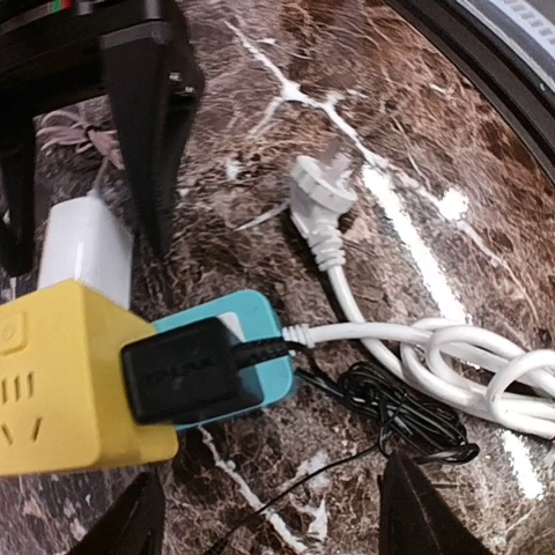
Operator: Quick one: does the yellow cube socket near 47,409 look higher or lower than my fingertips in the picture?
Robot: higher
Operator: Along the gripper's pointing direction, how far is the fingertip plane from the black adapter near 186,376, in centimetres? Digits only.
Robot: 2.8
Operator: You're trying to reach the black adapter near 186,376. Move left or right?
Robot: left
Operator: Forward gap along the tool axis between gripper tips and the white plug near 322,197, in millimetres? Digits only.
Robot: 110
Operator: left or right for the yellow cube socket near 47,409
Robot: left
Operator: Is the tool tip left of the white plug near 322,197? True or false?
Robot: true
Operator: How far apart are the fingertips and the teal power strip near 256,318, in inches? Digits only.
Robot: 3.2
